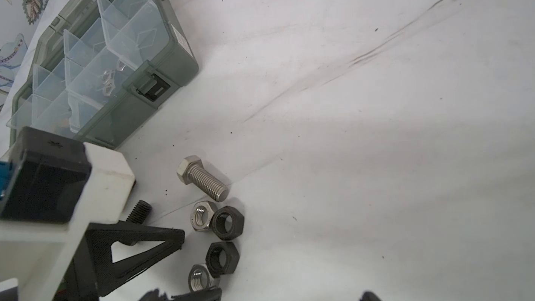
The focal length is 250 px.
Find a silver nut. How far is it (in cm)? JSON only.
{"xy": [204, 208], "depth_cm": 23.1}
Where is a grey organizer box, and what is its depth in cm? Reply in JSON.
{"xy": [113, 61], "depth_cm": 30.0}
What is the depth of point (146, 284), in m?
0.24
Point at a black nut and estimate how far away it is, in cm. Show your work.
Pixel: (219, 248)
Endpoints: (206, 263), (239, 253)
Size in the image = sqrt((239 - 206)^2 + (263 - 253)^2) = 34 px
Physical size: about 2.8 cm
Distance from the camera = focal length * physical size / size in the image = 250 * 2.8 / 34 = 20.6 cm
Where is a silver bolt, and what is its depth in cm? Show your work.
Pixel: (191, 172)
Endpoints: (182, 161), (221, 201)
Size in the image = sqrt((221 - 182)^2 + (201 - 161)^2) = 56 px
Physical size: about 5.1 cm
Distance from the camera = focal length * physical size / size in the image = 250 * 5.1 / 56 = 22.8 cm
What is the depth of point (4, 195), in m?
0.10
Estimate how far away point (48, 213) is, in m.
0.11
